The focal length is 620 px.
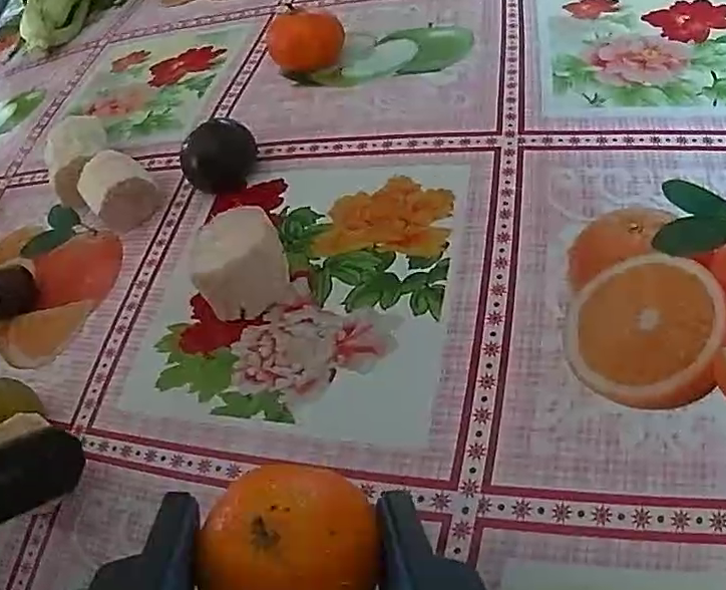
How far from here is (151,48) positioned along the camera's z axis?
1.033 feet

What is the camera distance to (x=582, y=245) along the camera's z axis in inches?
6.64

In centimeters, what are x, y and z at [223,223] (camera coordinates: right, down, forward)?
(-4.2, -2.2, 18.3)

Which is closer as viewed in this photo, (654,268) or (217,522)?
(217,522)

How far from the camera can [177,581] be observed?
0.287 ft

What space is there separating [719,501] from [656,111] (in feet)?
0.433

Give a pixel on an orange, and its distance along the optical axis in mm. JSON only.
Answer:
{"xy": [288, 566], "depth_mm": 94}

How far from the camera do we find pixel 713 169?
0.170m

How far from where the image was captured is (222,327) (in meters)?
0.186

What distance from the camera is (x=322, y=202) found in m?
0.207

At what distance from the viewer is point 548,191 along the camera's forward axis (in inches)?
7.25

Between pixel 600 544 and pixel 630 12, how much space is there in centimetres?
21.4

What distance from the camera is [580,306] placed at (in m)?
0.157

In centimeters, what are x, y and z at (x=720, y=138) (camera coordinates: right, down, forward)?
(11.9, -5.3, 17.6)

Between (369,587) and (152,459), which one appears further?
(152,459)

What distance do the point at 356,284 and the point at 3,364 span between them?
0.135 metres

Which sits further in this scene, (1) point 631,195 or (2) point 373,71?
(2) point 373,71

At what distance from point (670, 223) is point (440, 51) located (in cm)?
12.6
